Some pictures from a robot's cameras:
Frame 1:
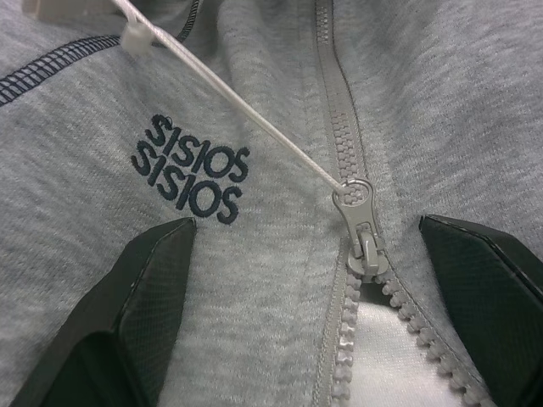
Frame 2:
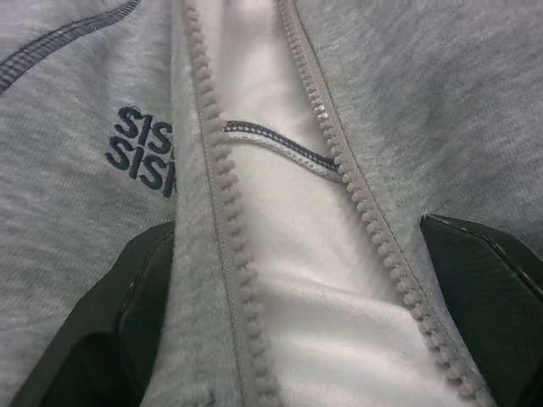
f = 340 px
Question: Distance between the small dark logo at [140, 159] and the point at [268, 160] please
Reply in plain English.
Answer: My estimate is 1.5 inches.

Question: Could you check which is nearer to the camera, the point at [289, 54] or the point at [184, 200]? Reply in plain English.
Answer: The point at [184, 200] is in front.

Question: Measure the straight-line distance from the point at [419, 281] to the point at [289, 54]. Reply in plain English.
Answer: Around 3.5 inches.

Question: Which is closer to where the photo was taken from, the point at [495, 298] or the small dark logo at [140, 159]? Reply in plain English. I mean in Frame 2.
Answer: The point at [495, 298] is the nearer one.

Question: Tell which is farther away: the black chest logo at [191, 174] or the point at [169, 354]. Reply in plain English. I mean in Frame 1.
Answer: the black chest logo at [191, 174]

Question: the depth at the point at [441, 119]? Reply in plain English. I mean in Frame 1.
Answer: It's roughly 4.1 inches from the lens.

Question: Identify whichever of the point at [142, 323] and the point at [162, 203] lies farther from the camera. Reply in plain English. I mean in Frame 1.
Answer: The point at [162, 203] sits farther back.

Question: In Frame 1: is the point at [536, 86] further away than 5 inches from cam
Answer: No

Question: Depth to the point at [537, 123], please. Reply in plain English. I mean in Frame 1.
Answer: About 3.6 inches.

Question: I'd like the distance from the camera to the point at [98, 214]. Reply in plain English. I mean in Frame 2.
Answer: The point at [98, 214] sits about 3.4 inches away.

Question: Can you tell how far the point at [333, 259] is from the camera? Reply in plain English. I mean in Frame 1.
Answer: It's 3.8 inches away.

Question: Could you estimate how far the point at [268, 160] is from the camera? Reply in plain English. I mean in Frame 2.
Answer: 4.0 inches.

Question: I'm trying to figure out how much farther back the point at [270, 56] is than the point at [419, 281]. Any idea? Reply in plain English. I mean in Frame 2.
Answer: Roughly 1.3 inches.

